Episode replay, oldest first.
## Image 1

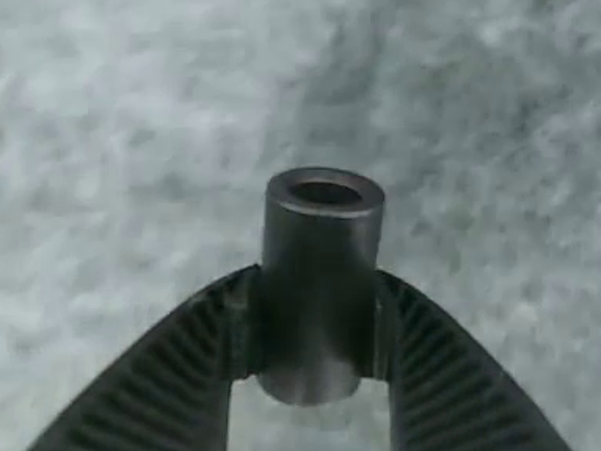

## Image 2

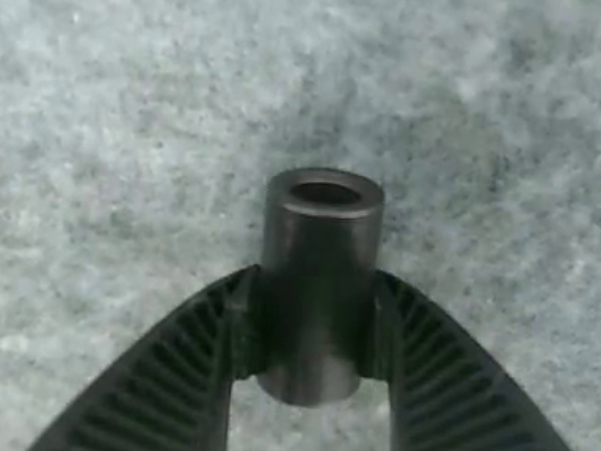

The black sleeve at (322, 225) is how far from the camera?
about 10.6 cm
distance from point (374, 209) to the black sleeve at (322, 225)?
about 0.9 cm
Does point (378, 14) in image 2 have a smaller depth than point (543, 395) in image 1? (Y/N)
Y
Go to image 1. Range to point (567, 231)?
about 13.6 cm
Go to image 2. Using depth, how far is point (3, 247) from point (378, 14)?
about 7.9 cm
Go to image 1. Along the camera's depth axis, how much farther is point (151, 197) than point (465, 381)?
about 4.3 cm
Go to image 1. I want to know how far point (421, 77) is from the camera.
about 13.0 cm
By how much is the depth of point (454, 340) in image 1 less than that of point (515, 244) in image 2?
2.4 cm
